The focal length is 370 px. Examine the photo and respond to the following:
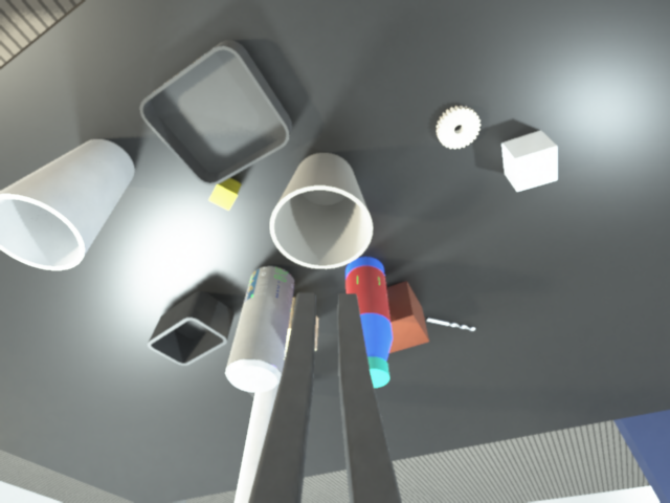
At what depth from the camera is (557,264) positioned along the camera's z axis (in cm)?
43.2

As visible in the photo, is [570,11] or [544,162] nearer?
[570,11]

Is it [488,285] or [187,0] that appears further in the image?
[488,285]

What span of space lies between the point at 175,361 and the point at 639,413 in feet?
2.545

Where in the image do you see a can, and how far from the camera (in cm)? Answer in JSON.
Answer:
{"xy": [262, 331], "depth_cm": 36.3}

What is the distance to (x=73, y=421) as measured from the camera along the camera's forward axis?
2.304ft

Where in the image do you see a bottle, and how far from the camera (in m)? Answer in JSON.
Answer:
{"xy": [373, 312], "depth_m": 0.364}

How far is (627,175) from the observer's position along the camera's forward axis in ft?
1.173

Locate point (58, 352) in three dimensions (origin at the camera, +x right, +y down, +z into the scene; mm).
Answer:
(-416, 152, 558)

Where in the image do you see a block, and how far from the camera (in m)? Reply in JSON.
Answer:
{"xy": [225, 193], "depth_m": 0.352}

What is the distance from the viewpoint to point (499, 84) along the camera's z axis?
0.306 meters

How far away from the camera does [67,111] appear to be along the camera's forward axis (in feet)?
1.066

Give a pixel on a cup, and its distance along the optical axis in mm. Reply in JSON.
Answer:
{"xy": [321, 215], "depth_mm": 369}

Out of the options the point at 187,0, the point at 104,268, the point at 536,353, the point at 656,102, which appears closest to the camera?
the point at 187,0

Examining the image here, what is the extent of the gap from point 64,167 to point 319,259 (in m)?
0.214

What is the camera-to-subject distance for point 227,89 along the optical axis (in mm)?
308

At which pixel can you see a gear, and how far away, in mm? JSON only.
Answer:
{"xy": [455, 119], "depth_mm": 317}

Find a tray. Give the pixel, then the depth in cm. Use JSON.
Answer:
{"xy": [218, 114], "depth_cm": 32.2}

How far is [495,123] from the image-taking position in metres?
0.327

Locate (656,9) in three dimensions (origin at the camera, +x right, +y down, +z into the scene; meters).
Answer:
(0.235, -0.176, 0.272)

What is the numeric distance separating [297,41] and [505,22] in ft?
0.513

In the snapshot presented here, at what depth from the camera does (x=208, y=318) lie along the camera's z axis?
45.3cm

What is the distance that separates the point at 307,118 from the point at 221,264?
205mm
